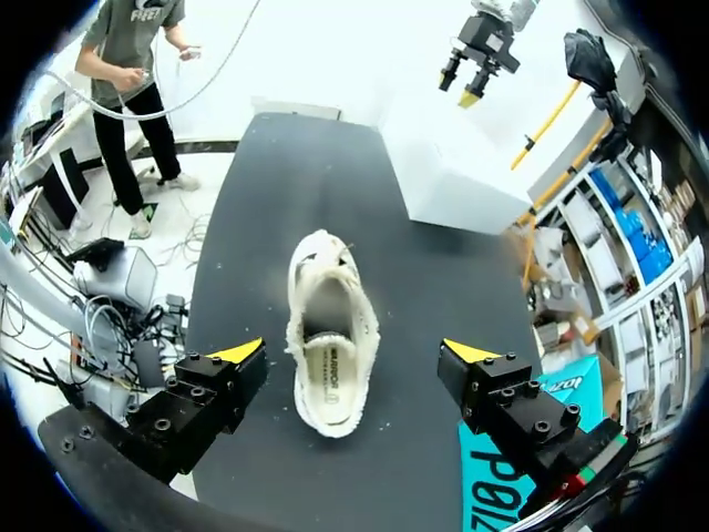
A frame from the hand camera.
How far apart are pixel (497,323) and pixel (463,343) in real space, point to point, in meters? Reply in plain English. Straight-line distance, pixel (497,323) to pixel (463,343): 0.113 m.
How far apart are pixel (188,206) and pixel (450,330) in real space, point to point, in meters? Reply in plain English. Straight-line distance, pixel (188,206) to pixel (450,330): 1.437 m.
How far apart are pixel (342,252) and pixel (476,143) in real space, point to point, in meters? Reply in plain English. Straight-line distance, pixel (342,252) to pixel (476,143): 0.521 m.
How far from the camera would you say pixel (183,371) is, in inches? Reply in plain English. The depth of pixel (183,371) is 2.4 in.
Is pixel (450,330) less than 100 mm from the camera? No
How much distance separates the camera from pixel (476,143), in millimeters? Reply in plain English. The camera sees pixel (476,143) at a depth of 524 mm.
